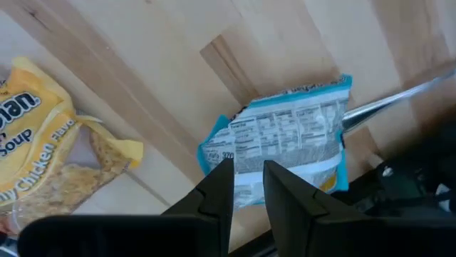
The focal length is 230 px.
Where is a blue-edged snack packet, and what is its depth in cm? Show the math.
Pixel: (281, 139)
Opposite edges: (205, 158), (342, 132)
Apparent size = √((342 - 205)² + (158 - 132)²) = 139 px
Real size ≈ 11.7 cm
Distance from the camera = focal length × real size / apparent size = 230 × 11.7 / 139 = 19.4 cm
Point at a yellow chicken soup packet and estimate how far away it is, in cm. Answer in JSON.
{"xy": [43, 154], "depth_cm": 17.0}
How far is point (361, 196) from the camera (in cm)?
24.5
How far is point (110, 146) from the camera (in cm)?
19.4
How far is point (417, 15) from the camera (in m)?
0.190
